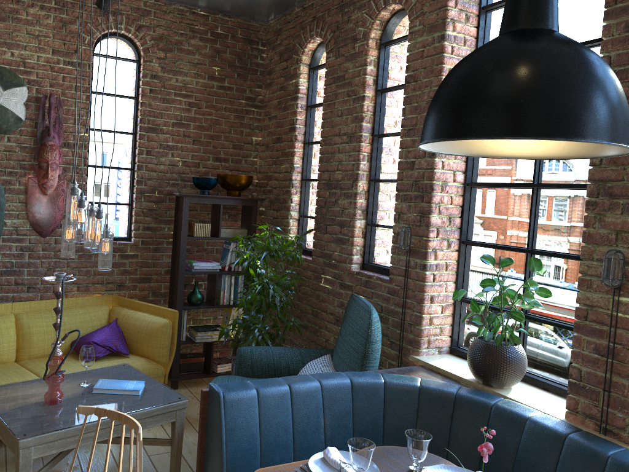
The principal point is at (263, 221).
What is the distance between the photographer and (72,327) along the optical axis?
4.21 metres

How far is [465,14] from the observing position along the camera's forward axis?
3.13m

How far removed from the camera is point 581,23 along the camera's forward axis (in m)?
2.65

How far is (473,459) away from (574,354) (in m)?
0.65

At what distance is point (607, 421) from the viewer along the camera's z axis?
7.14ft

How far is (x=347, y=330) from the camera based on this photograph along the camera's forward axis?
10.8 ft

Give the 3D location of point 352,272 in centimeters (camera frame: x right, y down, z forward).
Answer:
(62, 35, 376)

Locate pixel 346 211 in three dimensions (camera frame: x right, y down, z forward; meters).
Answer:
(0.59, -0.07, 3.85)

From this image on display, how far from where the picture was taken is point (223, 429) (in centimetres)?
234

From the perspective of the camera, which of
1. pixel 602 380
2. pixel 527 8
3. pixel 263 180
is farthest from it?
pixel 263 180

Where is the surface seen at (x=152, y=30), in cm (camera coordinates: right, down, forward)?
(-95, -164, 465)

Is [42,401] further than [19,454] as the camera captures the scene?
Yes

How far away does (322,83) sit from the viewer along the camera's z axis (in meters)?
4.44

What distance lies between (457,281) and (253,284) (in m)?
1.38

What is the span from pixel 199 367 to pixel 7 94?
107 inches

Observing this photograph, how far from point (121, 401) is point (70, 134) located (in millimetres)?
2346

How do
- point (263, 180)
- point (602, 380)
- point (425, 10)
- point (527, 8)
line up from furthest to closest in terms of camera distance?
point (263, 180) > point (425, 10) > point (602, 380) > point (527, 8)

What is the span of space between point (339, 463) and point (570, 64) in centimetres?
158

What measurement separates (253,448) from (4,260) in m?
2.82

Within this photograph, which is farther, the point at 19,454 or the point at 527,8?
the point at 19,454

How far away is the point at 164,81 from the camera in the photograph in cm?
472

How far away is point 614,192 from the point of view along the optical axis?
2.19 m

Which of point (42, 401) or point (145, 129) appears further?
point (145, 129)
